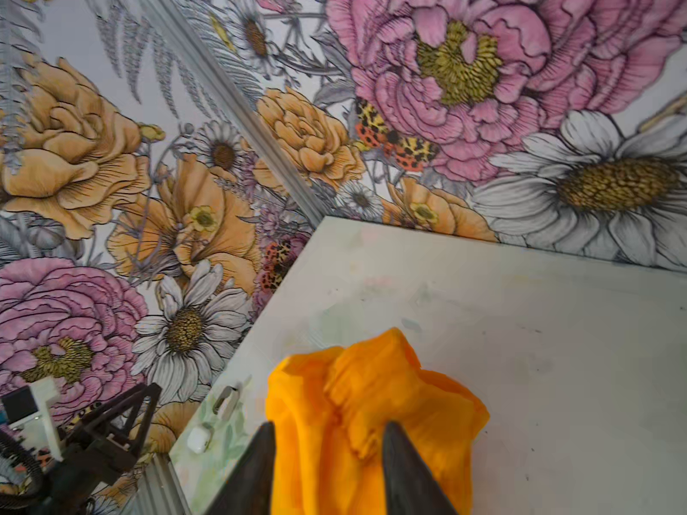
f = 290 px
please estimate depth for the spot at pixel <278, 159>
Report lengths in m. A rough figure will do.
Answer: 0.74 m
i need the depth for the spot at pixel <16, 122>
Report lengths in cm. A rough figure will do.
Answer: 44 cm
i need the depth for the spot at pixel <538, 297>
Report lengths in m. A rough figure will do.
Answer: 0.45 m
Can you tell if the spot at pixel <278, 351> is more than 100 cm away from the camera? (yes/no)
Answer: no
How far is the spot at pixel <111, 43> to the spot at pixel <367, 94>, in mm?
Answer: 459 mm
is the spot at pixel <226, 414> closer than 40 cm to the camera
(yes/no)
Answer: no
